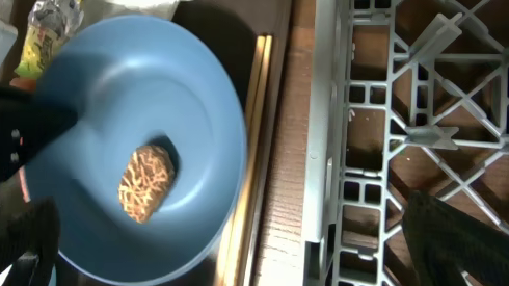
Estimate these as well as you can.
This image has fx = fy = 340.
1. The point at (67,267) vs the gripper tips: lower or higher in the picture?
Lower
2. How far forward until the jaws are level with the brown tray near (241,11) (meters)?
0.216
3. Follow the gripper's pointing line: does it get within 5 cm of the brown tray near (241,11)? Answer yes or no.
Yes
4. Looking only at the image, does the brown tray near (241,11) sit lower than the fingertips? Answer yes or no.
No
